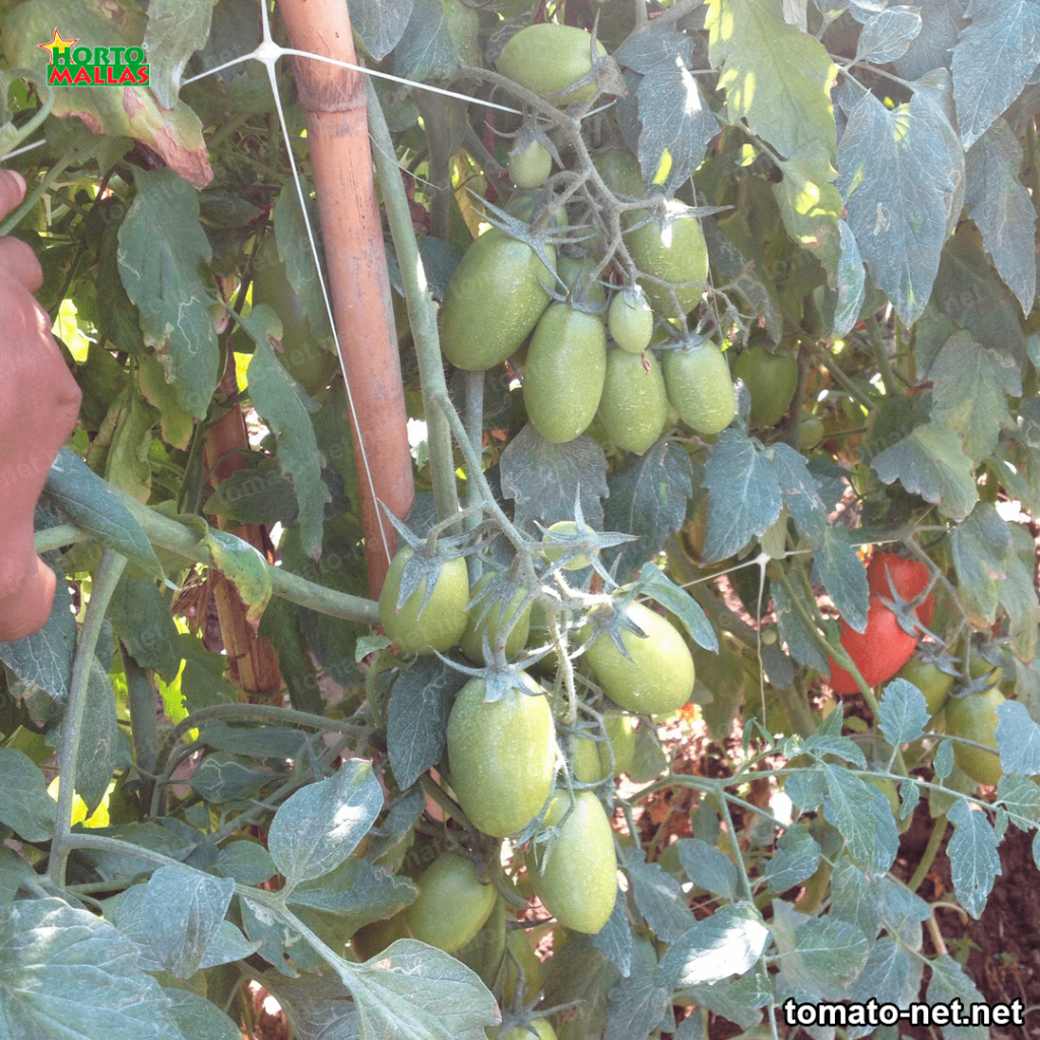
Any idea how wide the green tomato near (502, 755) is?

4.1 cm

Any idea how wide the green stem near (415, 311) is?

1.0 cm

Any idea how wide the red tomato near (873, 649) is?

4.1 cm

